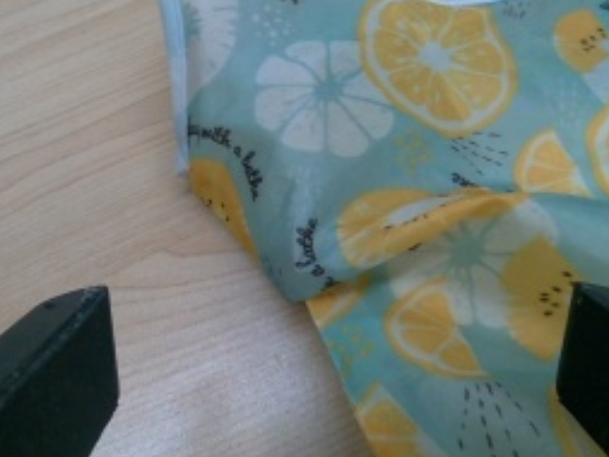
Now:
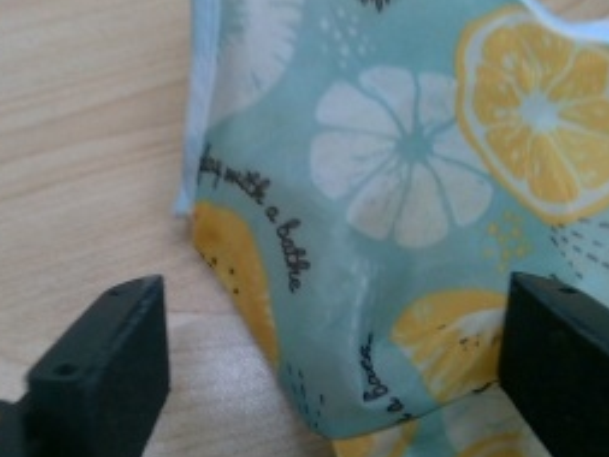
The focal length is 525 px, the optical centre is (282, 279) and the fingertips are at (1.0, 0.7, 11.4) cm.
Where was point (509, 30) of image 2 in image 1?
[398, 3]
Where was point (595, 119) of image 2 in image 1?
[478, 58]
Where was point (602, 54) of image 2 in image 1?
[475, 9]
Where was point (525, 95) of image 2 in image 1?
[421, 45]
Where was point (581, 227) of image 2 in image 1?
[476, 138]
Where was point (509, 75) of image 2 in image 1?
[403, 34]
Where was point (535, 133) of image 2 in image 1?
[434, 71]
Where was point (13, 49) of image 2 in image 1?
[38, 83]
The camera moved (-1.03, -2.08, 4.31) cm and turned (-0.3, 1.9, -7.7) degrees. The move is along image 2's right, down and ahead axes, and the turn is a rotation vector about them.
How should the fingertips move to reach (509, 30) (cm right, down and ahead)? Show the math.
Match in image 1: (398, 3)
Lens distortion: small
Without the rotation = (398, 3) rotated by (0.3, -1.9, 7.7) degrees = (416, 18)
Disparity in x = 416 - 509 = -93 px
Pixels from centre = 416 - 282 = 134 px
Depth = (focal length × move right - pixels from centre × move ahead) / disparity = (525 × (-1.03) - 134 × 4.31) / (-93) = (-540.75 - 577.54) / (-93) = -1118.29 / (-93) = 12.0 cm
Right of the camera = (x - centre x) × depth / focal length = (509 - 282) × 12.0 / 525 = 5.2 cm
Down from the camera = (y - centre y) × depth / focal length = (30 - 279) × 12.0 / 525 = -5.7 cm
From the fingertips = (right, down, depth) - fingertips = (5.2, -5.7, 12.0) - (1.0, 0.7, 11.4) = (4.2, -6.4, 0.6) cm
Would closing now pinch that exact spot? no
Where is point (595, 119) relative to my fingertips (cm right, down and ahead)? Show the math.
Match in image 1: (478, 58)
Lens distortion: small
Without the rotation = (478, 58) rotated by (0.3, -1.9, 7.7) degrees = (486, 84)
Disparity in x = 486 - 595 = -109 px
Pixels from centre = 486 - 282 = 204 px
Depth = (focal length × move right - pixels from centre × move ahead) / disparity = (525 × (-1.03) - 204 × 4.31) / (-109) = (-540.75 - 879.24) / (-109) = -1419.99 / (-109) = 13.0 cm
Right of the camera ≈ 7.9 cm
Down from the camera ≈ -4.0 cm
From the fingertips = (right, down, depth) - fingertips = (7.9, -4.0, 13.0) - (1.0, 0.7, 11.4) = (6.9, -4.7, 1.6) cm
Would closing now pinch that exact spot? no
